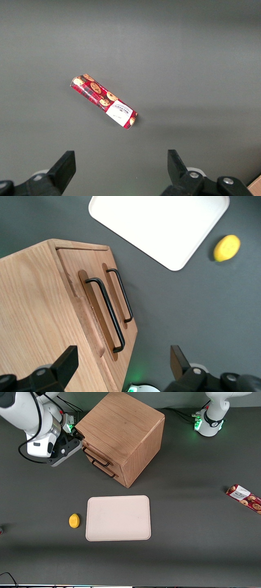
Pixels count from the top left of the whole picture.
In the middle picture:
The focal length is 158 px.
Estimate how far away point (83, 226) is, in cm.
55.2
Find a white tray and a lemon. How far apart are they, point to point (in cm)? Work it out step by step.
White tray: at (163, 225), depth: about 50.4 cm
Lemon: at (227, 248), depth: about 45.9 cm
Offset across the image: about 20.0 cm
Depth offset = 50.4 - 45.9 = 4.5 cm
Straight-line distance = sqrt(offset across the image^2 + depth offset^2) = sqrt(20.0^2 + 4.5^2) = 20.5 cm
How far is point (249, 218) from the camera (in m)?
0.462
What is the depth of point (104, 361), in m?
0.304
